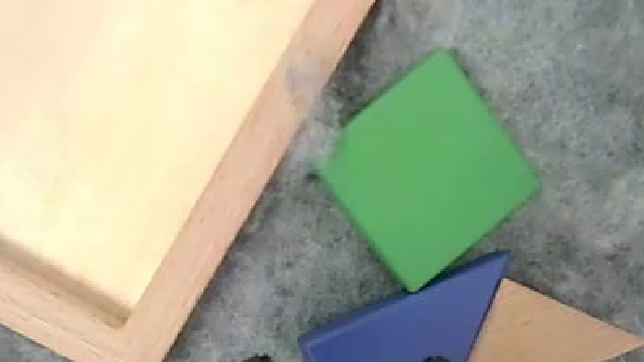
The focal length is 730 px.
Want the green square closer to the image centre? Push it from which side, right or left? right
Reading the photo right to left like a line of Arabic text, do you come to the green square before or after the photo's centre? before
With the least rotation, the arm should get the square wooden tray at <59, 73> off the edge of the image. Should the camera yaw right or left? right
Measuring sideways from the square wooden tray at <59, 73>, which edge of the frame, right or left, could a ruler reach in the shortest distance? left
A vertical line sweeps across the photo from left to right. Which does it reach last, the blue triangle at <365, 357> or the tan triangle at <534, 341>? the tan triangle
If the robot grabbed the blue triangle at <365, 357> when it meant to grab the tan triangle at <534, 341>, did it err to the right or left? left
